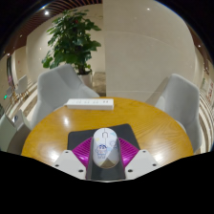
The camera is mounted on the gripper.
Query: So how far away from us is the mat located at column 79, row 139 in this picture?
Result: I'd estimate 27.5 cm.
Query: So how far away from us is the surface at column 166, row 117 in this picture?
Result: I'd estimate 34.2 cm.
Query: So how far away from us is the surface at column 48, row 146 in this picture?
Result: I'd estimate 23.7 cm.
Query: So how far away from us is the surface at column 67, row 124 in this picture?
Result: I'd estimate 33.0 cm.
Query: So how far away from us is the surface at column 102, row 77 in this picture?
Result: I'd estimate 303.2 cm.
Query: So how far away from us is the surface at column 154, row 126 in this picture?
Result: I'd estimate 30.8 cm.
